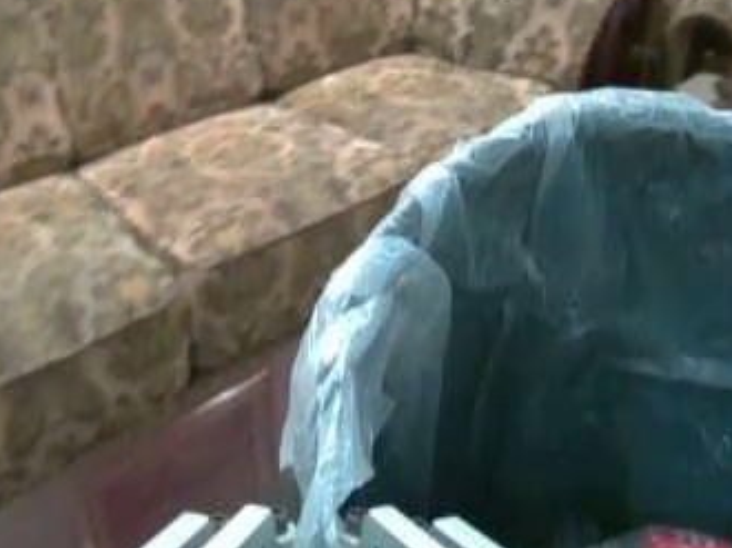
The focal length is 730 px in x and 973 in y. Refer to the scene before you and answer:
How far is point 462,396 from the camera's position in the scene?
0.847 ft

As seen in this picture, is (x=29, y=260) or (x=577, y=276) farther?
(x=29, y=260)

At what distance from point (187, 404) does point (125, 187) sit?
75.5 centimetres

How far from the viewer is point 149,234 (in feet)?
4.297

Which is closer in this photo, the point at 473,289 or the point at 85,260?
the point at 473,289

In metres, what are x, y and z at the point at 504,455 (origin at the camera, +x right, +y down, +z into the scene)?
(0.051, 0.051, 0.280)

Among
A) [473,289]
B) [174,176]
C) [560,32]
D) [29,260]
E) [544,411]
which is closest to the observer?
[473,289]

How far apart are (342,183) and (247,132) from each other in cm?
35.4

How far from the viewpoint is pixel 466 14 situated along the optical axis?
204.3 centimetres

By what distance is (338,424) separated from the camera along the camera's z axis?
0.602 feet

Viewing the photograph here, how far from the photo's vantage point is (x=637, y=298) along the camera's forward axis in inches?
10.39

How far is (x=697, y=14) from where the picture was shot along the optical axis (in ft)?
5.883

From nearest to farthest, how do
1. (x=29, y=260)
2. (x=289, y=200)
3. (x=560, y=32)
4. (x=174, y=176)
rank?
(x=29, y=260) → (x=289, y=200) → (x=174, y=176) → (x=560, y=32)

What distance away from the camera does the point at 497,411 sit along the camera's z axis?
0.270m

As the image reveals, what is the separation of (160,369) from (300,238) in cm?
31.2

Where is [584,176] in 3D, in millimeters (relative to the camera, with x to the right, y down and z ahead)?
(70, -24, 247)

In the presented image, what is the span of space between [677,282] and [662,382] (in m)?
0.029

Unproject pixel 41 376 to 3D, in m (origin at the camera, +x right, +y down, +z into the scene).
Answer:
(-0.507, 0.119, 1.066)

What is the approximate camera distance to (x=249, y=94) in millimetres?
1869

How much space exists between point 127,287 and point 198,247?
5.62 inches

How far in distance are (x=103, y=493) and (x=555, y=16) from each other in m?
1.489

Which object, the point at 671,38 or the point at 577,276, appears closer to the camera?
the point at 577,276

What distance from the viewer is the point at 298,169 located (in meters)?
1.442
